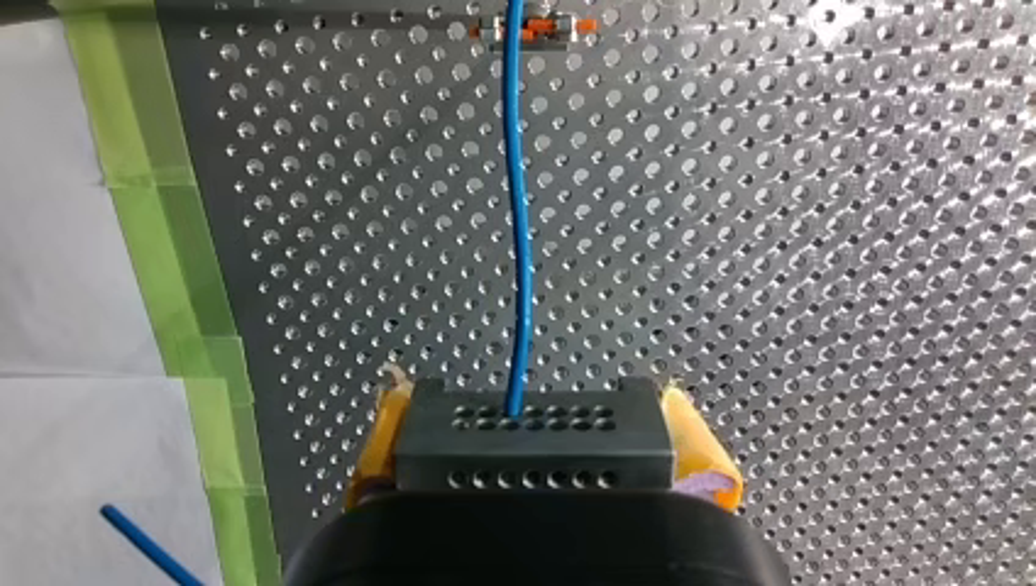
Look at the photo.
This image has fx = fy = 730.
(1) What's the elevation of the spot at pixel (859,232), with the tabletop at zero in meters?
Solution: 0.000 m
